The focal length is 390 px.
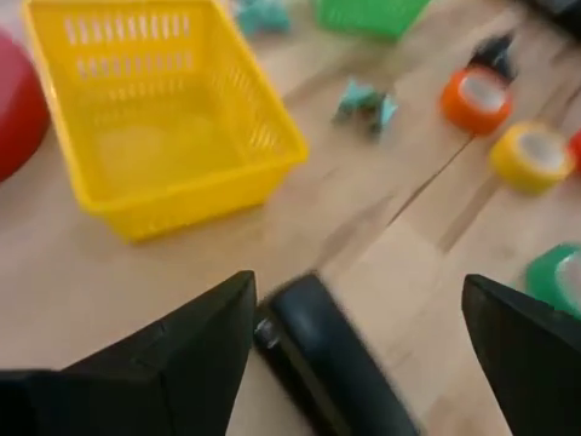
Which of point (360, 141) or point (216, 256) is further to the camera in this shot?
point (360, 141)

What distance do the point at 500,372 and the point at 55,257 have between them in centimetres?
20.7

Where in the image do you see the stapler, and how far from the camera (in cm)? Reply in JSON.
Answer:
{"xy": [322, 351], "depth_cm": 16.4}

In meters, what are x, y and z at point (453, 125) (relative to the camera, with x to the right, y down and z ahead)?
(0.143, -0.081, 0.331)

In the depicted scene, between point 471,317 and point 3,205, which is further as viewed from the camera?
point 3,205

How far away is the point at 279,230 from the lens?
0.796 ft

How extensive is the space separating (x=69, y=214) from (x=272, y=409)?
0.485ft

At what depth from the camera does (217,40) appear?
271mm

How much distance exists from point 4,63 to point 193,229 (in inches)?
5.74

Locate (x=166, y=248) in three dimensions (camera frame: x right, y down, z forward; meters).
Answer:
(-0.067, 0.017, 0.222)

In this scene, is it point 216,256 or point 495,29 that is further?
point 495,29

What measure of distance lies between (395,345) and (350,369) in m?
0.070

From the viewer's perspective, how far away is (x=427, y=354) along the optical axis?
8.83 inches

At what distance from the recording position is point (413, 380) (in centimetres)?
21.5

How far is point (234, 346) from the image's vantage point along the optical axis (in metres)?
0.090

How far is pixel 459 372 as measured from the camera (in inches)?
8.77

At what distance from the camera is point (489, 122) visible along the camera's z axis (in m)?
0.328

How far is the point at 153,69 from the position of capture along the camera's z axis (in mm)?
278
